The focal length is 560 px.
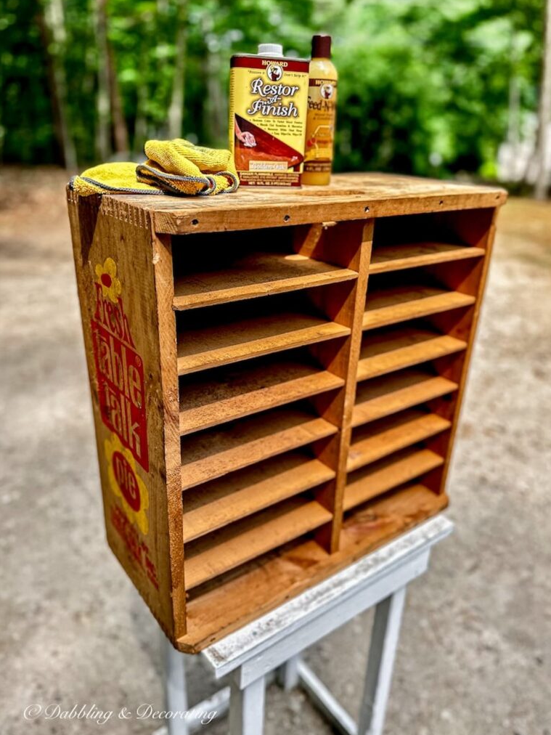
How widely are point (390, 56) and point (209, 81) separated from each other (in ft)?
15.6

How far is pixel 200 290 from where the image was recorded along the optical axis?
91 cm

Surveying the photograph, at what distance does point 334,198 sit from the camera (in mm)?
1010

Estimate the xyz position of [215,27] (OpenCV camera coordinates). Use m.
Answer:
(-1.22, -6.89, 11.44)

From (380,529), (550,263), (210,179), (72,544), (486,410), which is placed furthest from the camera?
(550,263)

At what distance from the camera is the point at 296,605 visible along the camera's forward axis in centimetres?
127

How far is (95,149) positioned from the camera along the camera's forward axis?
13.5 m

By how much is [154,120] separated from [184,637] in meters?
16.0

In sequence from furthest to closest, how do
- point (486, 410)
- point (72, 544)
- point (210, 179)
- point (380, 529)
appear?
point (486, 410), point (72, 544), point (380, 529), point (210, 179)

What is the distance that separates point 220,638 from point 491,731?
152 cm

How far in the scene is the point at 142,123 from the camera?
1361 cm

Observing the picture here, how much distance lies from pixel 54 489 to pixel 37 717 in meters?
1.31

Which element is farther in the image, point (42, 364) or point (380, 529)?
point (42, 364)

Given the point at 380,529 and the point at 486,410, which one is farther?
the point at 486,410

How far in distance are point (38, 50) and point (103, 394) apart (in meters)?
14.2

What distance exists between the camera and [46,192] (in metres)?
9.19

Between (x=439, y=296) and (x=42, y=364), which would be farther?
(x=42, y=364)

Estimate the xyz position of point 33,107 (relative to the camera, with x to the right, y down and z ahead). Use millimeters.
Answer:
(-5614, -6025, 13051)

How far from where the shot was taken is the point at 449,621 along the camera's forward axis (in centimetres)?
252

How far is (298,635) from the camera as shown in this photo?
1295 millimetres

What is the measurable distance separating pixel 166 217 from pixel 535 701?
2361mm

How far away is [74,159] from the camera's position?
468 inches

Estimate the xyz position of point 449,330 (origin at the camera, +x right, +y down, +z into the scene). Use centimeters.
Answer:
(46, -10, 150)
